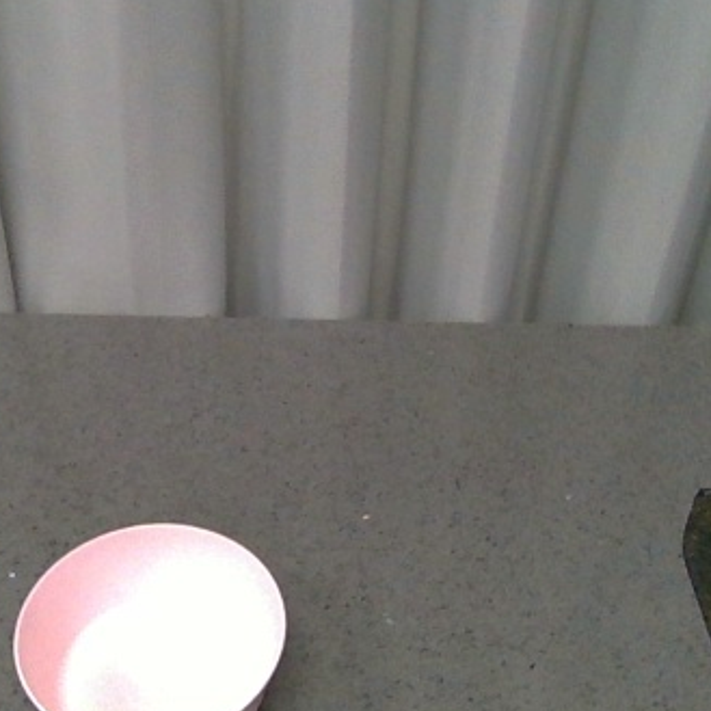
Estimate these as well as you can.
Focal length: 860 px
In the wrist camera frame, the gripper points at the bowl seen at (150, 632) by going down.
The bowl seen at (150, 632) lies at roughly 17 in from the camera.
Taken left-right from the claw, the bowl seen at (150, 632) is located 2 in left.
